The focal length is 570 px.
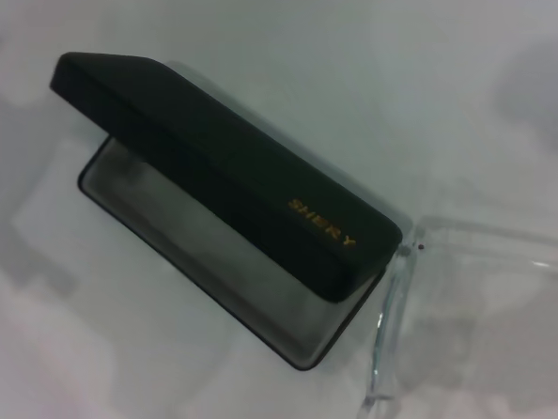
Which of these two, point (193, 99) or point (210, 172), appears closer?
point (210, 172)

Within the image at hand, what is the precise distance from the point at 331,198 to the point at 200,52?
121mm

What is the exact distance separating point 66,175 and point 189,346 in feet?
0.40

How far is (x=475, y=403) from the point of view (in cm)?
24.8

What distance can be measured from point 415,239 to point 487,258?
0.03 meters

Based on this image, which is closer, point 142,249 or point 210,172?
point 210,172

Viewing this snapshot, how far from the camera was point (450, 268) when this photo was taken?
0.862 ft

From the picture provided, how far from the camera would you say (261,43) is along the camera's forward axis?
0.31 m

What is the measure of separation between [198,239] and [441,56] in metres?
0.15

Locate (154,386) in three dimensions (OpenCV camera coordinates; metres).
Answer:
(-0.061, 0.087, 0.283)

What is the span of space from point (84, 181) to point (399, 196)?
17.1cm

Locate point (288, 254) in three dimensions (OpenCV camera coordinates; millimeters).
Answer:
(4, 18, 227)

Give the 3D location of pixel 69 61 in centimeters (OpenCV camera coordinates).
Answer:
(-9.1, -6.5, 25.2)

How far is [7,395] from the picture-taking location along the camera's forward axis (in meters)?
0.30

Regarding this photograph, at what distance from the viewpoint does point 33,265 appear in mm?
315

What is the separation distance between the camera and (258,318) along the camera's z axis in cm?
27.8

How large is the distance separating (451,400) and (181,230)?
0.15 metres

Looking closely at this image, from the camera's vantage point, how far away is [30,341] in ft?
1.00

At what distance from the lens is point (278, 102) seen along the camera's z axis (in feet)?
0.99

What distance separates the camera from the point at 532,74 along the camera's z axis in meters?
0.28
